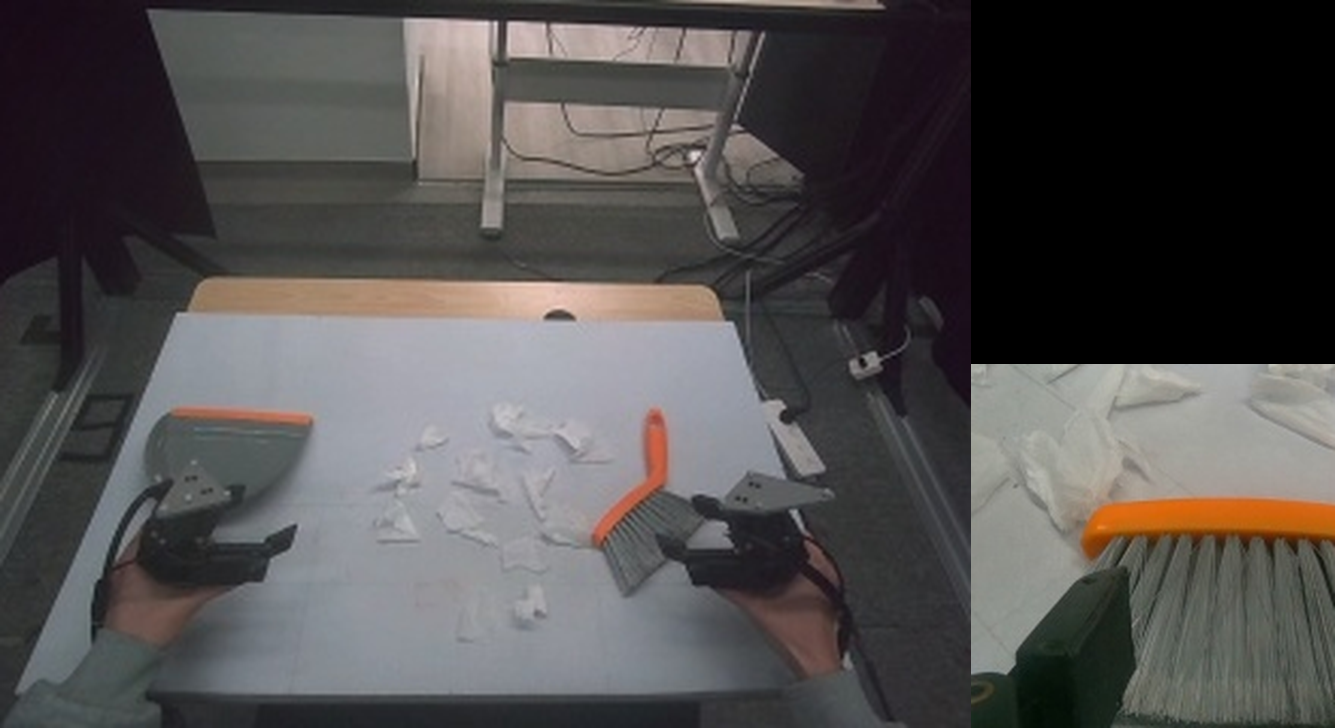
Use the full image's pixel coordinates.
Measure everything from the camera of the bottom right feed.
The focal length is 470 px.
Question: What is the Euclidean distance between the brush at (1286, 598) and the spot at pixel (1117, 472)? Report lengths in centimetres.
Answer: 8.4cm

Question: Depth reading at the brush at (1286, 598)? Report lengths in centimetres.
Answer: 14.4cm

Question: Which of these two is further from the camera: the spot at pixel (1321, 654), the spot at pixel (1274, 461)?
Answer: The spot at pixel (1274, 461)

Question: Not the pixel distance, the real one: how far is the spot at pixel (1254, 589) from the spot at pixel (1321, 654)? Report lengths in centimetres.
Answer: 2.9cm

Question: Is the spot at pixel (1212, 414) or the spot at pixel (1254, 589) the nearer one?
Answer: The spot at pixel (1254, 589)

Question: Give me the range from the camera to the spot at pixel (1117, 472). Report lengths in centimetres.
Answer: 18.7cm

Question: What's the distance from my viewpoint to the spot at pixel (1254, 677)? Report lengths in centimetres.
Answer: 13.2cm

